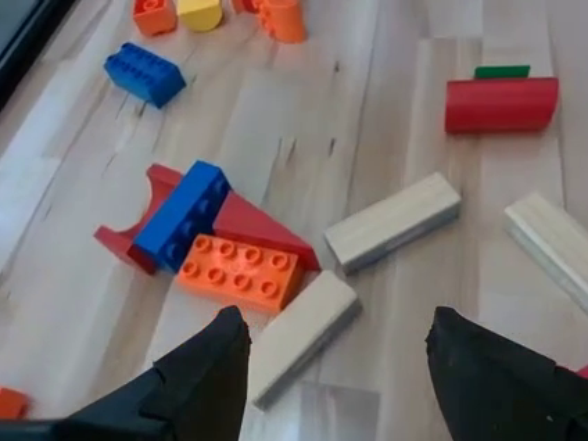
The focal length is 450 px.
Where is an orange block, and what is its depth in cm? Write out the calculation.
Pixel: (246, 275)
Edges: (185, 262), (298, 286)
Size in the image = √((298 − 185)² + (286 − 262)²) = 116 px
Real size ≈ 6.5 cm
Depth = focal length × real size / size in the image = 450 × 6.5 / 116 = 25.2 cm
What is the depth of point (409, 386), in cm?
21.7
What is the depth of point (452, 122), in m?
0.275
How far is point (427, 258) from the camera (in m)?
0.249
